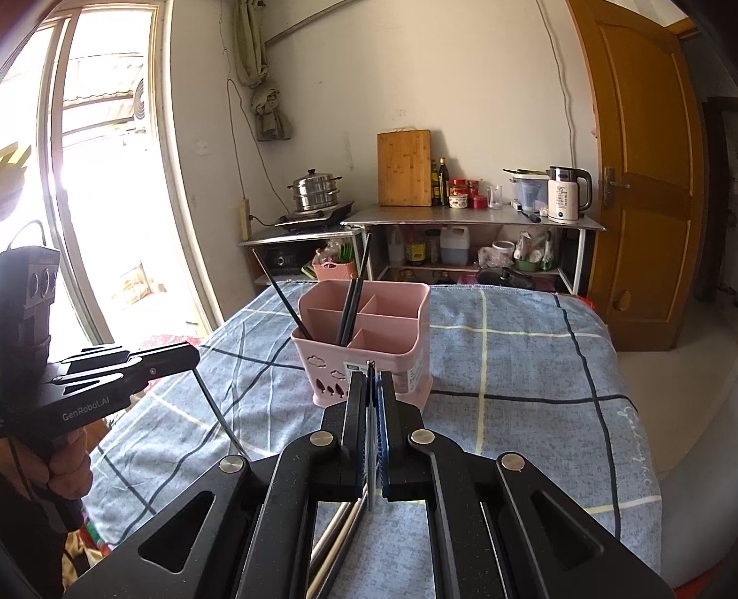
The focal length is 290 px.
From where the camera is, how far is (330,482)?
6.2cm

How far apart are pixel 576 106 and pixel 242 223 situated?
6.543ft

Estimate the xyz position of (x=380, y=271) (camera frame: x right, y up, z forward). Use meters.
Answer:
(0.058, 0.149, 1.531)

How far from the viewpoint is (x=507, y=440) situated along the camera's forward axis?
26.2 centimetres

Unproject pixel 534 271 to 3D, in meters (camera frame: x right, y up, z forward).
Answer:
(0.871, 0.151, 1.337)

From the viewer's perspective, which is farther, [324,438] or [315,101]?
[315,101]

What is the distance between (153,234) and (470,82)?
325.7cm

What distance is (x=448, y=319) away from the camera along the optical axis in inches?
19.95

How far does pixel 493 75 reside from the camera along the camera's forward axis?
3.581ft

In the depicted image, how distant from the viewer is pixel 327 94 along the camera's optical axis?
142.4cm

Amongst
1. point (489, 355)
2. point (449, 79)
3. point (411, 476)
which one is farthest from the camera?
point (449, 79)

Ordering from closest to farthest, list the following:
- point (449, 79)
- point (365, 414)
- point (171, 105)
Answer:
1. point (365, 414)
2. point (171, 105)
3. point (449, 79)

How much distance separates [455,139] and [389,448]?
1637mm

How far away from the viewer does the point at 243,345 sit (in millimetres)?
508

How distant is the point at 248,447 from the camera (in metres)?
0.299

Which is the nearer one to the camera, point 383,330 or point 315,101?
point 383,330

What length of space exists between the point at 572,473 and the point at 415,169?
152.7 cm

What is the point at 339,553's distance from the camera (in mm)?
180

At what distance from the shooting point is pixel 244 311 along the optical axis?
0.644 m

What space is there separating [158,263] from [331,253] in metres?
2.721

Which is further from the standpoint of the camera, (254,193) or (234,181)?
(254,193)

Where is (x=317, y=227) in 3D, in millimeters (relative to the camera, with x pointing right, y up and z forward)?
(-257, 358, 1394)

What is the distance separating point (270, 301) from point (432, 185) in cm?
116.9
